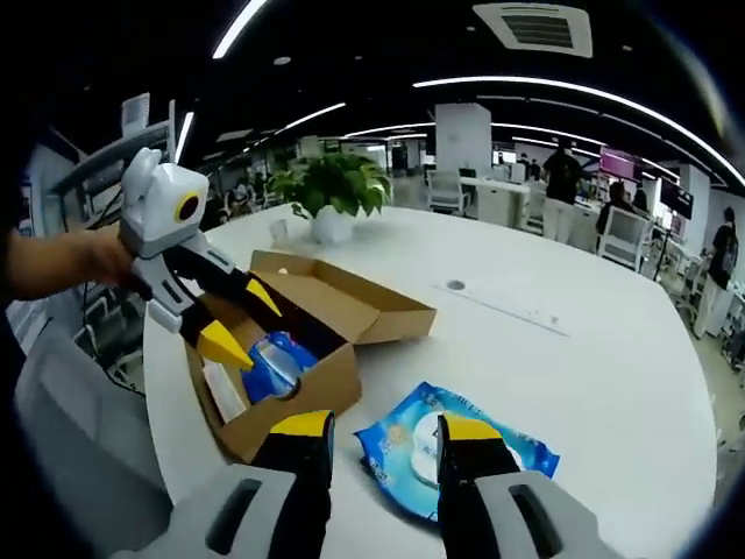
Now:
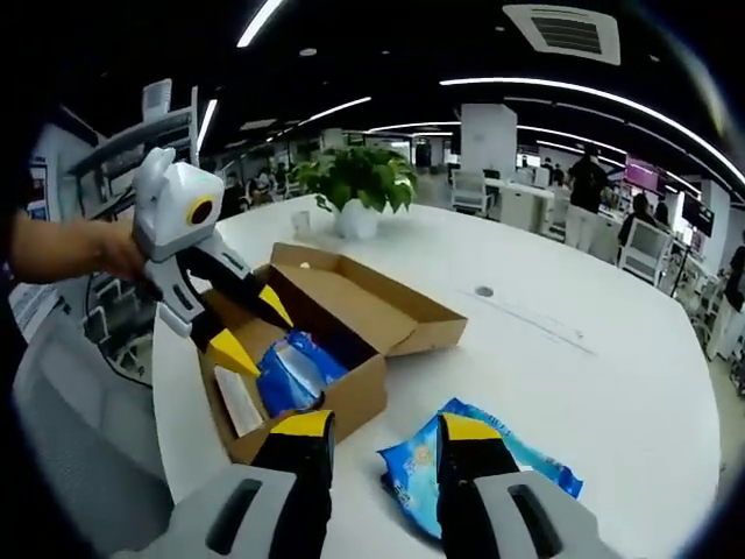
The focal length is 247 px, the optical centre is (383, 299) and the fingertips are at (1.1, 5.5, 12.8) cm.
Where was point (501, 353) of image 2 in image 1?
[471, 340]
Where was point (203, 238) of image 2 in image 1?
[188, 237]
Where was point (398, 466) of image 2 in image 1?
[373, 445]
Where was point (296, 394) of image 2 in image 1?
[276, 384]
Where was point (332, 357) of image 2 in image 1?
[309, 351]
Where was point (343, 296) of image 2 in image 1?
[321, 298]
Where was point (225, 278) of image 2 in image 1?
[211, 275]
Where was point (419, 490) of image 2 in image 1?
[395, 468]
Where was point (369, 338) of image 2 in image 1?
[341, 330]
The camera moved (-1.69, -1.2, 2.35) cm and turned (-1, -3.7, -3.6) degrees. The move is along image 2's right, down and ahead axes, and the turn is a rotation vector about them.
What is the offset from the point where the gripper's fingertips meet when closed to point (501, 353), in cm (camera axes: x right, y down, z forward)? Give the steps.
Match in image 1: (471, 340)
Lens distortion: too large to triangulate
Estimated depth ≈ 32.1 cm
Right of the camera ≈ 16.9 cm
Down from the camera ≈ 7.8 cm
Offset = (right, down, depth) − fingertips = (16.9, 7.8, 32.1) − (1.1, 5.5, 12.8) = (15.8, 2.3, 19.3) cm
Between the fingers? no
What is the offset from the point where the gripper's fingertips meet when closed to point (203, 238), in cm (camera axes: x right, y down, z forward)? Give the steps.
Match in image 1: (188, 237)
Lens distortion: too large to triangulate
Estimated depth ≈ 17.4 cm
Right of the camera ≈ -16.3 cm
Down from the camera ≈ -5.5 cm
Offset = (right, down, depth) − fingertips = (-16.3, -5.5, 17.4) − (1.1, 5.5, 12.8) = (-17.4, -11.0, 4.6) cm
Between the fingers? no
